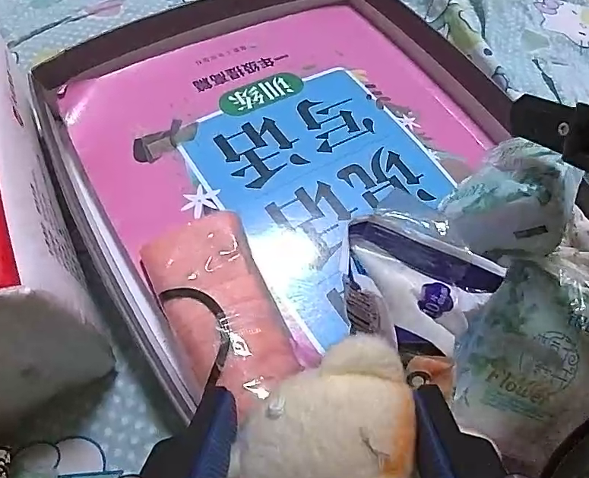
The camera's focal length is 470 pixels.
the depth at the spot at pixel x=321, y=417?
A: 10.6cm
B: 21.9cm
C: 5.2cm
A: 10.6cm
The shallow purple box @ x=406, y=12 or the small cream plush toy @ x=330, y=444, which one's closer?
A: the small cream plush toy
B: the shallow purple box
A: the small cream plush toy
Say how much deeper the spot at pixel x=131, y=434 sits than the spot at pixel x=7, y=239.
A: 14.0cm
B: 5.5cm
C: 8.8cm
B: 5.5cm
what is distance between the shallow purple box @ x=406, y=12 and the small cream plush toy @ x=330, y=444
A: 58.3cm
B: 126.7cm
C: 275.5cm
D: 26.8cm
D: 26.8cm
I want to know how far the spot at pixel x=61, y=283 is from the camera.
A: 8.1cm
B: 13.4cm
B: 13.4cm
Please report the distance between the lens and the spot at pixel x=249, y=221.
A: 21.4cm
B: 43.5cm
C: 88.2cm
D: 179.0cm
A: 21.4cm
